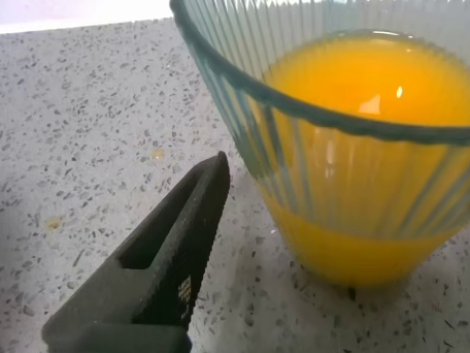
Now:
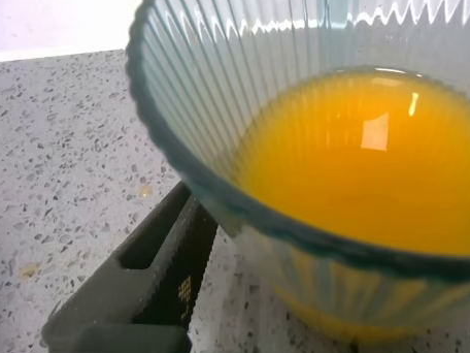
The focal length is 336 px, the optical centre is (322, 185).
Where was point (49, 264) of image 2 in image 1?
[72, 218]
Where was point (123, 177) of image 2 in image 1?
[136, 141]
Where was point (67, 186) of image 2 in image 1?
[84, 149]
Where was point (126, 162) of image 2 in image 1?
[138, 127]
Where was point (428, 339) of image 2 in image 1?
[419, 284]
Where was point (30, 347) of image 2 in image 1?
[59, 288]
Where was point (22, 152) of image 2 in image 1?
[40, 117]
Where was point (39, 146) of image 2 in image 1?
[56, 112]
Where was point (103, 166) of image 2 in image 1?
[117, 131]
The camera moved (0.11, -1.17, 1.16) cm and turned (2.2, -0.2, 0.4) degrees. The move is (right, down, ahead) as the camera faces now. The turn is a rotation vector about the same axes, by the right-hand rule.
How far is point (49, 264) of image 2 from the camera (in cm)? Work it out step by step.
Same point in image 1: (72, 218)
Lens distortion: small
Corrected for the turn = (72, 218) rotated by (-2.2, 0.2, -0.4) degrees = (73, 233)
Disparity in y = 233 - 264 = -31 px
Pixels from centre = 233 - 185 = 48 px
Depth = (focal length * move down - pixels from centre * move ahead) / disparity = (336 * (-1.17) - 48 * 1.16) / (-31) = (-393.12 - 55.68) / (-31) = -448.8 / (-31) = 14.5 cm
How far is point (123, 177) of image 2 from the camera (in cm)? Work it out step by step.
Same point in image 1: (136, 141)
Lens distortion: small
Corrected for the turn = (136, 141) rotated by (-2.2, 0.2, -0.4) degrees = (138, 155)
Disparity in y = 155 - 177 = -22 px
Pixels from centre = 155 - 185 = -30 px
Depth = (focal length * move down - pixels from centre * move ahead) / disparity = (336 * (-1.17) - (-30) * 1.16) / (-22) = (-393.12 - (-34.8)) / (-22) = -358.32 / (-22) = 16.3 cm
